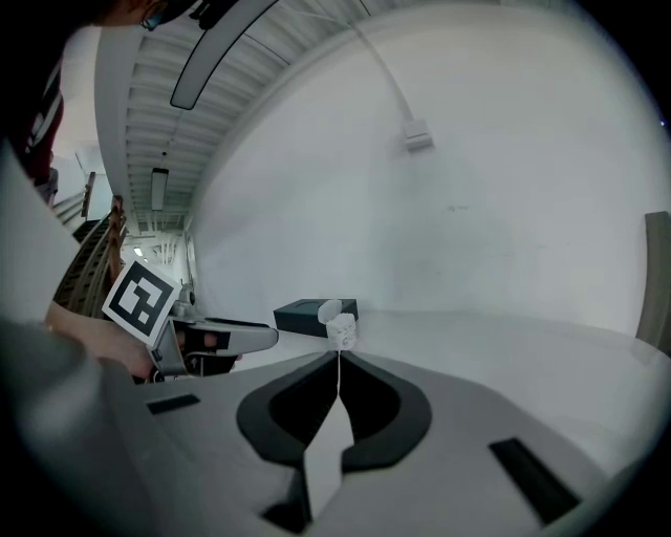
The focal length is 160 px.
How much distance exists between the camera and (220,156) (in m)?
1.204

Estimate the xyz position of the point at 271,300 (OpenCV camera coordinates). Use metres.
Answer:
(-0.407, 0.184, 0.911)

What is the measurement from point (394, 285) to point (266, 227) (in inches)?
29.31

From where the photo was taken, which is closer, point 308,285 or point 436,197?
point 436,197

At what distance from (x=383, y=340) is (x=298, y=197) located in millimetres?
680

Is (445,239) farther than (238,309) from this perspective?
No

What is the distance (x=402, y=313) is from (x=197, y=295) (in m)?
3.060

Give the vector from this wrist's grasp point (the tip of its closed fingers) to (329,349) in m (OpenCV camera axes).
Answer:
(-0.014, 0.139, 0.252)

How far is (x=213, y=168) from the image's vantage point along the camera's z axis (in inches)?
51.91

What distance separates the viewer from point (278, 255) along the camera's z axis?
817mm

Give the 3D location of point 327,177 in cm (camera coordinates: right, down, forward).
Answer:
(-4.4, -38.2, 60.1)

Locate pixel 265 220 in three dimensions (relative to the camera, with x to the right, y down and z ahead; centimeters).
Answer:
(-41.6, -28.4, 84.3)

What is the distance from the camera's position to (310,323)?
1.416ft

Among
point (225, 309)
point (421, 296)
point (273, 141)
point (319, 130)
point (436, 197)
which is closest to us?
point (436, 197)

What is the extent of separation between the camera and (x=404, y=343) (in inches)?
13.15

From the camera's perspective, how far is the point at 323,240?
0.651 meters

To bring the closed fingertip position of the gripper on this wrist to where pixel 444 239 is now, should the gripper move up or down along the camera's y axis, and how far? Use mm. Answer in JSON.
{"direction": "up", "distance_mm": 144}

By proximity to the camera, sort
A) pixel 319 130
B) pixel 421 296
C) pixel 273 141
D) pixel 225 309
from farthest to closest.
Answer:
pixel 225 309 → pixel 273 141 → pixel 319 130 → pixel 421 296

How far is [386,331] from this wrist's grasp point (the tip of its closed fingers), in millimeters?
342

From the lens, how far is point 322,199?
628 mm

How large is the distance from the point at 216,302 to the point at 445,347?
6.766 ft

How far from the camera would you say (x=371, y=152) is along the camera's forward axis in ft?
1.613

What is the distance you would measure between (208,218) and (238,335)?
1.968 m

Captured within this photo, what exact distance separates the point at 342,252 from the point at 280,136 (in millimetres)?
783

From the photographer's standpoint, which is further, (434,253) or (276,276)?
(276,276)

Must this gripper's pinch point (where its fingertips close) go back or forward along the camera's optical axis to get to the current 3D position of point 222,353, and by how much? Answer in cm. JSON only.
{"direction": "forward", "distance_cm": 3.3}

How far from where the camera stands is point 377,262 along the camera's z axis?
54.2 cm
